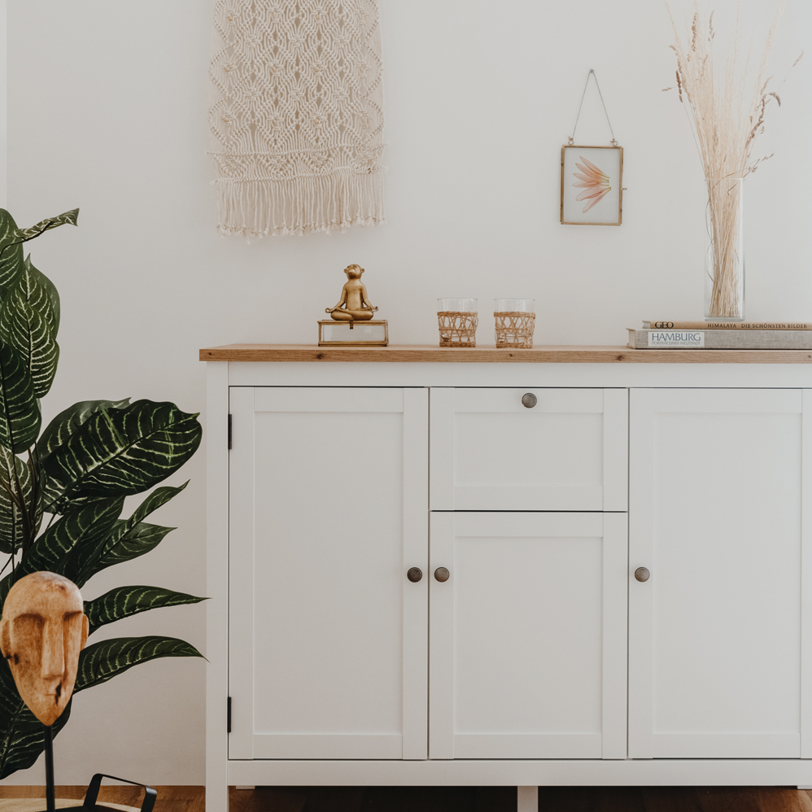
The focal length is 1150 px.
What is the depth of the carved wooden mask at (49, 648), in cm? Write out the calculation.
Edges: (69, 579), (35, 716)
Physical size ≈ 15.7 cm
Size in pixels = √((69 − 35)² + (716 − 579)²) = 141 px
Depth = focal length × physical size ÷ size in pixels = 1150 × 15.7 ÷ 141 = 128.0 cm
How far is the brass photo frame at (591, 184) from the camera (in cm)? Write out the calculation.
Edges: (591, 146), (591, 224)
Physical size ≈ 19.1 cm
Size in pixels = 224 − 146 = 78 px
Depth = focal length × physical size ÷ size in pixels = 1150 × 19.1 ÷ 78 = 281.6 cm
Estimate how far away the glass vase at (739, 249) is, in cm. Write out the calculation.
Edges: (740, 181), (743, 320)
Physical size ≈ 31.8 cm
Size in pixels = √((743 − 740)² + (320 − 181)²) = 139 px
Depth = focal length × physical size ÷ size in pixels = 1150 × 31.8 ÷ 139 = 263.1 cm
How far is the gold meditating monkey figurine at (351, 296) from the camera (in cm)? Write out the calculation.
Edges: (350, 264), (350, 321)
Physical size ≈ 13.2 cm
Size in pixels = 321 − 264 = 57 px
Depth = focal length × physical size ÷ size in pixels = 1150 × 13.2 ÷ 57 = 266.3 cm
